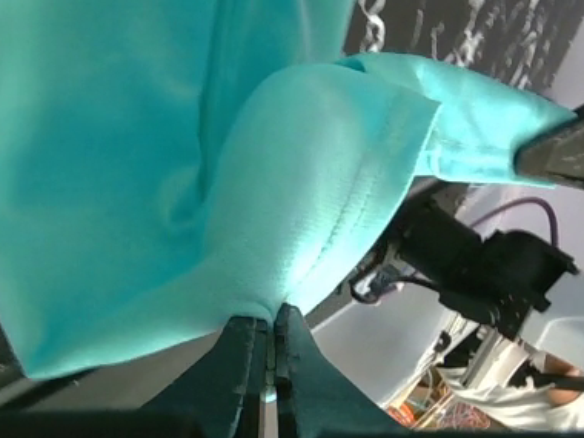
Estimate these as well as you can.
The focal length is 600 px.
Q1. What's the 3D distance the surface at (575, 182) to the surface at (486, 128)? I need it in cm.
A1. about 4.8 cm

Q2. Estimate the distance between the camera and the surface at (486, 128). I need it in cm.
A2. about 24.8 cm

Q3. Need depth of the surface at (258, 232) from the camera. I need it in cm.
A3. about 15.3 cm

